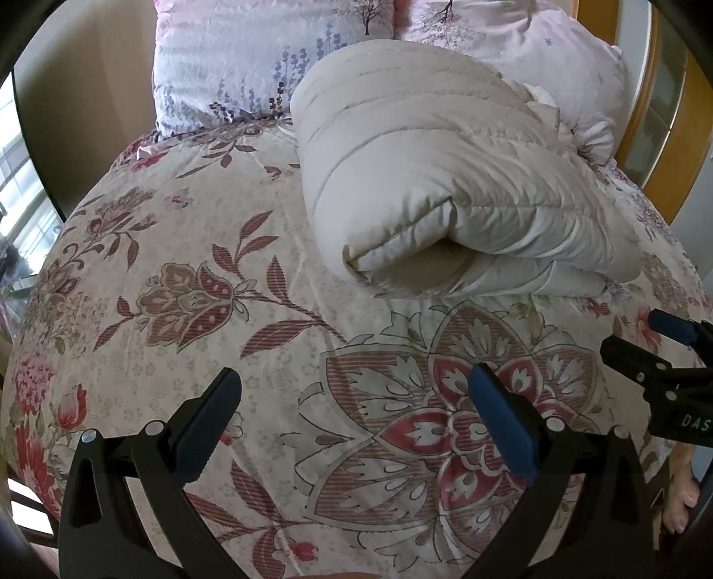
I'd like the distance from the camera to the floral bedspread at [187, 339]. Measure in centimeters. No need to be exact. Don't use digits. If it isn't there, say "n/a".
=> Fourteen centimetres.
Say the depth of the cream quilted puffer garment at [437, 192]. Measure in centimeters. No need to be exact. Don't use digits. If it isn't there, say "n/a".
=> Eight centimetres.
